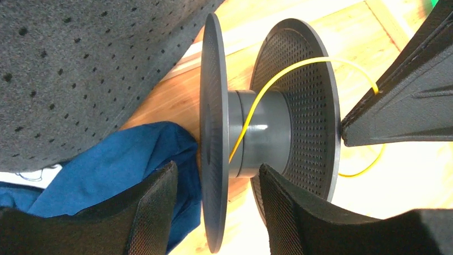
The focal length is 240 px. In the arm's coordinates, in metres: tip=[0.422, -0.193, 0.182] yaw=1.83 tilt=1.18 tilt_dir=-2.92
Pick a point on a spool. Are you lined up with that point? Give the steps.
Spool: pixel (291, 140)
Spot straight below the gripper: (217, 168)
Error right in the image ~ 0.058 m
Error up in the image ~ 0.028 m
Image right, in the arm's axes = (cos(yaw), sin(yaw)) = (cos(1.83), sin(1.83)) = (-0.256, 0.967)
Image up, in the arm's axes = (-sin(yaw), cos(yaw)) = (-0.967, -0.256)
Move = error right * image right + error up * image up = 0.058 * (-0.256, 0.967) + 0.028 * (-0.967, -0.256) = (-0.042, 0.049) m
New position = tip + move = (0.422, -0.193) + (-0.042, 0.049) = (0.380, -0.144) m
Distance to move = sqrt((-0.042)**2 + 0.049**2) = 0.065 m
Lined up (within 0.02 m)? 0.065 >= 0.02, so no
